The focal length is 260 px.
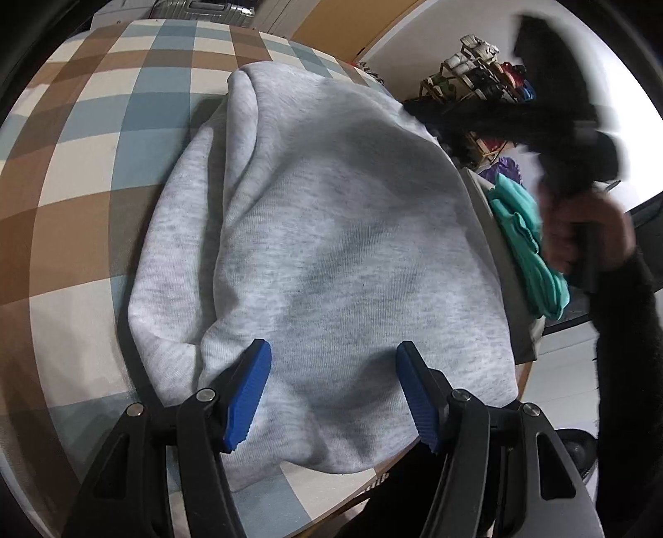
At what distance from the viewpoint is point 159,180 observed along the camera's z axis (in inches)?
5.08

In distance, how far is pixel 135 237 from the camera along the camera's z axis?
0.11m

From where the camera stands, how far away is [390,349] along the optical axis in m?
0.12

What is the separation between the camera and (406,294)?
126 millimetres

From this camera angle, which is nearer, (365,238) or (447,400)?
(447,400)

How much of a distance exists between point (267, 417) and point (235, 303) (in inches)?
2.05

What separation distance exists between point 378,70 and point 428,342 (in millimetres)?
2302

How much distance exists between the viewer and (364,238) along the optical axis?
0.13 metres

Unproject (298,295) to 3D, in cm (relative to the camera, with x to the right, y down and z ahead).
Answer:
(-1.6, 0.7, 11.9)

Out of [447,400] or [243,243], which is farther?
[243,243]

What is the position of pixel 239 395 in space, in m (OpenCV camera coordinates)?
(-0.031, 0.038, 0.075)

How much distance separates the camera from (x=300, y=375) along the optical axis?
0.11 metres

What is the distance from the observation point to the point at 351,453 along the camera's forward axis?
104 mm

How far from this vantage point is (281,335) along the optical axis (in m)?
0.11

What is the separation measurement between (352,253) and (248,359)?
7.1 centimetres

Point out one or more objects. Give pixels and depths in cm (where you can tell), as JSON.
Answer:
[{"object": "light grey sweatshirt", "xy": [332, 248], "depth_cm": 12.8}, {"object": "shoe rack", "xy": [477, 83]}, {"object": "checked tablecloth", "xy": [83, 124]}, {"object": "teal garment", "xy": [526, 244]}]

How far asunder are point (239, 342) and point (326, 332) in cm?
3.9
